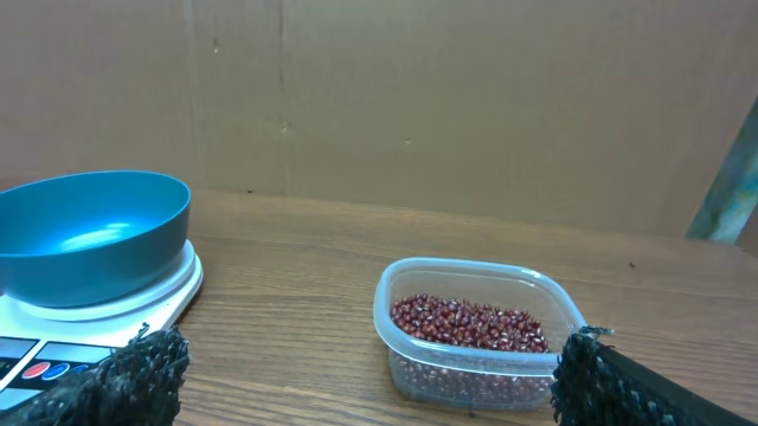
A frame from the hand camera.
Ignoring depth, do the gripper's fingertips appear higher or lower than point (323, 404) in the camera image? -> higher
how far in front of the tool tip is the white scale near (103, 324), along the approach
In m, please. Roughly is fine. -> 0.17
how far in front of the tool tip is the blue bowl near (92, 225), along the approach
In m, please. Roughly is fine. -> 0.28
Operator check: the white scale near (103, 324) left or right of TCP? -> left
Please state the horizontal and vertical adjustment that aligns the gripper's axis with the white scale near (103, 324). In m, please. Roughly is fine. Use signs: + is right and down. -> [-0.22, 0.14]
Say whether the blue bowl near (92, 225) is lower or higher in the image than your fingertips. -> higher
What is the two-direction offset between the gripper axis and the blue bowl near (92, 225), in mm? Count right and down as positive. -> [-297, 108]
